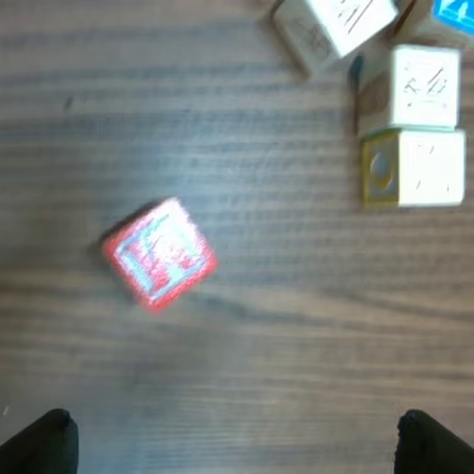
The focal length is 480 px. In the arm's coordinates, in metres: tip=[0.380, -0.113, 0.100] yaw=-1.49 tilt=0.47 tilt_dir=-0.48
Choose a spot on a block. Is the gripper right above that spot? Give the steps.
Block: pixel (157, 251)
Where the gripper would land: (158, 333)
Offset right in the picture ~ -0.003 m
Offset up in the picture ~ 0.035 m
Picture right, in the arm's axes = (cos(yaw), sin(yaw)) = (cos(-1.49), sin(-1.49)) = (0.081, -0.997)
Picture up, in the arm's axes = (-sin(yaw), cos(yaw)) = (0.997, 0.081)
Move = offset right * picture right + offset up * picture up = -0.003 * (0.081, -0.997) + 0.035 * (0.997, 0.081) = (0.035, 0.006) m
Target = tip + move = (0.380, -0.113) + (0.035, 0.006) = (0.415, -0.107) m
Distance to move = sqrt(0.035**2 + 0.006**2) = 0.036 m
Lined up (within 0.02 m)? 0.036 >= 0.02, so no
